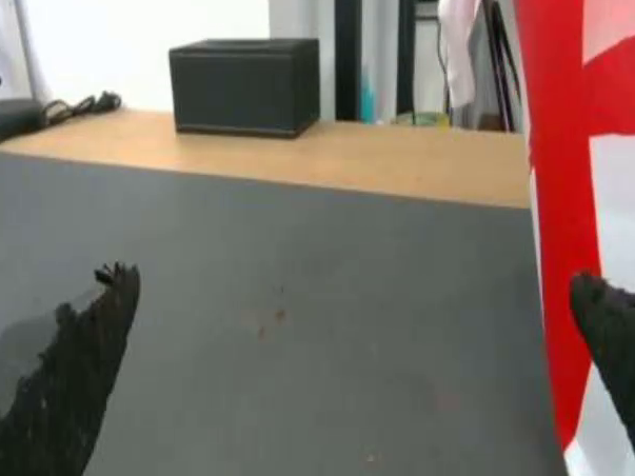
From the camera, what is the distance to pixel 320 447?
27.9 centimetres

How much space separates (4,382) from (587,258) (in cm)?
19.7

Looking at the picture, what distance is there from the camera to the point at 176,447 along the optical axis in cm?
28.2

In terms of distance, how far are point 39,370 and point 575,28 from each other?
191 millimetres

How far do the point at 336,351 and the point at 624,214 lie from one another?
198 millimetres

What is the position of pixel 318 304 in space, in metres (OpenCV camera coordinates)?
(0.001, 0.039, 0.394)

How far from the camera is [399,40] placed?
1.423 meters

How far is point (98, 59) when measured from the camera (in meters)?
1.001

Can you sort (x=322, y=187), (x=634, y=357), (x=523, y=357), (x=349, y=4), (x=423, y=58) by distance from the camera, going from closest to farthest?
(x=634, y=357) < (x=523, y=357) < (x=322, y=187) < (x=349, y=4) < (x=423, y=58)

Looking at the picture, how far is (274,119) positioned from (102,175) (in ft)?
0.807

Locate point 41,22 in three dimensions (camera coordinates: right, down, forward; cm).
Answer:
(-54.2, -31.6, 102.6)

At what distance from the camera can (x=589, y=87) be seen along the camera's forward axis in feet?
0.624

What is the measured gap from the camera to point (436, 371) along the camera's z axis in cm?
32.6

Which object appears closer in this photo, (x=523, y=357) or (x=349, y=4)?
(x=523, y=357)

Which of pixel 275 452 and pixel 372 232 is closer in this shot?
pixel 275 452

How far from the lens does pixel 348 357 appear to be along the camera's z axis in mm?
342

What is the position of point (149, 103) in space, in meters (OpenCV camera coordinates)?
(-0.318, -0.189, 0.985)

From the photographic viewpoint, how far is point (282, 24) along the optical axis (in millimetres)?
908

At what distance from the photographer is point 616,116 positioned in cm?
18.4

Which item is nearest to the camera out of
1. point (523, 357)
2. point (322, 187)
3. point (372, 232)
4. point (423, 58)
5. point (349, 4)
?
point (523, 357)

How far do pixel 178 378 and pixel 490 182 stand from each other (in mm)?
405

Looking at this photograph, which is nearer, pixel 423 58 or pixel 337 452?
pixel 337 452
